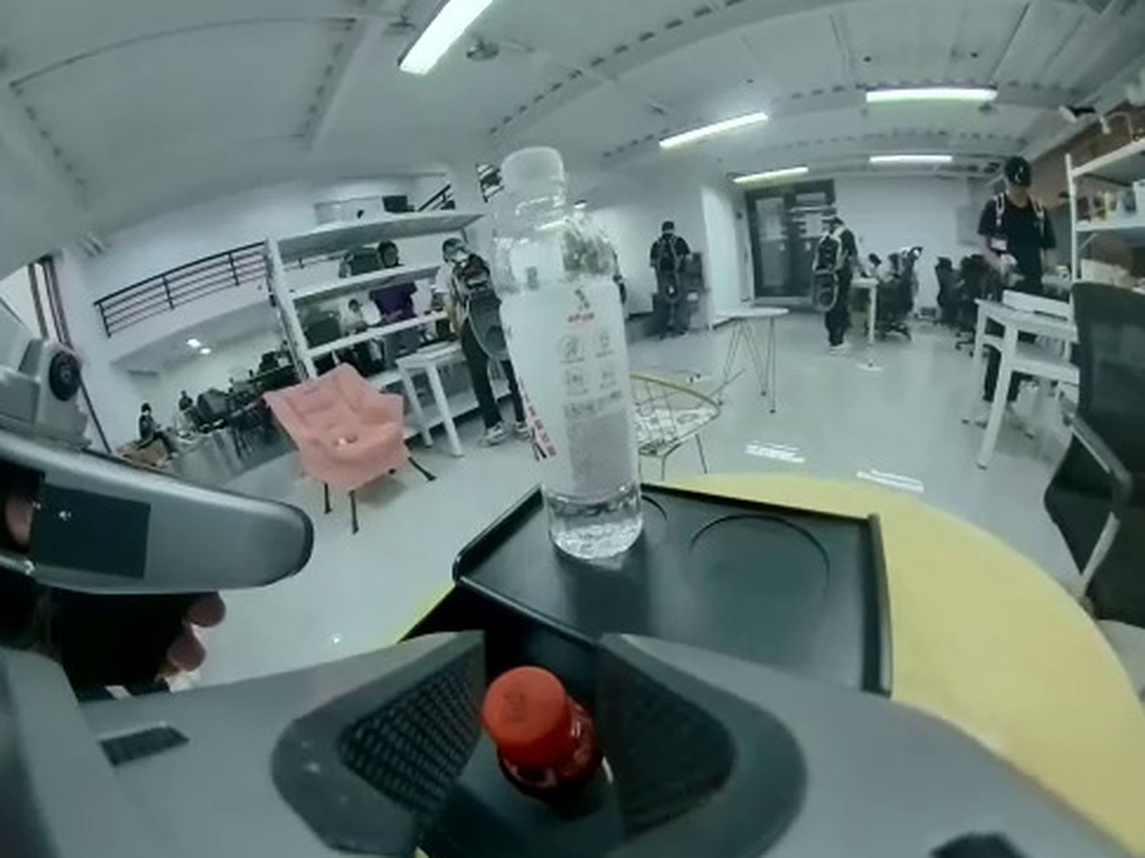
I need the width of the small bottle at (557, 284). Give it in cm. Somewhere near 6 cm.
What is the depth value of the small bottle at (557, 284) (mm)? Close to 155 mm.
